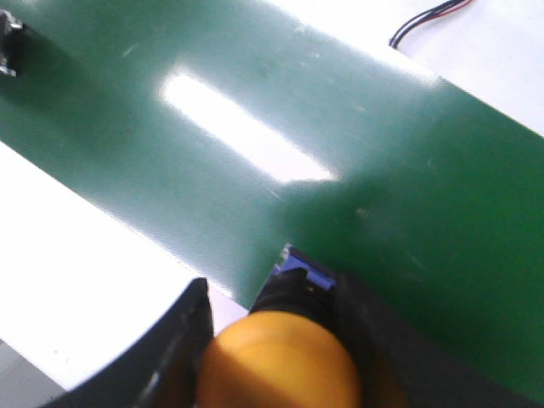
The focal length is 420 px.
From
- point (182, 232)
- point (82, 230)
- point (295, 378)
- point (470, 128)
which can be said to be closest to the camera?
point (295, 378)

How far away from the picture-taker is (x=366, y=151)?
0.680 ft

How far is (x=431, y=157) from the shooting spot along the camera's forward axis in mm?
203

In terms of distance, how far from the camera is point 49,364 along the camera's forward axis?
0.307m

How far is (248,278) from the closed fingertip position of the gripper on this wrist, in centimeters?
10.1

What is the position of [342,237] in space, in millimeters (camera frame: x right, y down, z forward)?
(37, 22, 209)

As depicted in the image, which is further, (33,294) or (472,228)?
(33,294)

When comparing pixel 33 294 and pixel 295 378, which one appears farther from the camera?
pixel 33 294

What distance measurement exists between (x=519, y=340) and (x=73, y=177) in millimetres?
240

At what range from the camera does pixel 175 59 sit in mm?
221

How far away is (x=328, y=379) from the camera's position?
0.274 ft

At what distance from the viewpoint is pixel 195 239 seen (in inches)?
8.66

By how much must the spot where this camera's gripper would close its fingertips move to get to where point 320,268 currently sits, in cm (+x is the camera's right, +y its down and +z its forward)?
(1.4, -0.7, 2.3)

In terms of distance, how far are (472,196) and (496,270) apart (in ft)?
0.120

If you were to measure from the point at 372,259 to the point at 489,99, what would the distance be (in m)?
0.138

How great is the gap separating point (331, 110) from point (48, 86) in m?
0.155

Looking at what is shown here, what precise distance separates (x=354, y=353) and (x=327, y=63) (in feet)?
0.500

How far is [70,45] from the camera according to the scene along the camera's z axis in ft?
0.753

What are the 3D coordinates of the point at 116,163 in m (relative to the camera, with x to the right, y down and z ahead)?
(-0.082, -0.016, 0.226)

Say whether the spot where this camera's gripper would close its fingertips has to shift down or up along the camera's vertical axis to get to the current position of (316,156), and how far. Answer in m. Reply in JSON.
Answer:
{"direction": "up", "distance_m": 0.051}

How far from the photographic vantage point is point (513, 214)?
0.649ft

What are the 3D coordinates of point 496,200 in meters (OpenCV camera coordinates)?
(0.107, 0.003, 0.199)

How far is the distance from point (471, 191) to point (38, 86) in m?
0.233

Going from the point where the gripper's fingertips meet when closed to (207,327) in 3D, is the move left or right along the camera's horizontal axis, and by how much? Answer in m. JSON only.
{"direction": "left", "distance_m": 0.018}

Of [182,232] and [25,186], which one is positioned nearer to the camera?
[182,232]

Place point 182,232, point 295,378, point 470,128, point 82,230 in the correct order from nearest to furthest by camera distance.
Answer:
point 295,378 → point 470,128 → point 182,232 → point 82,230

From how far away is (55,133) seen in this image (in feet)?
0.760
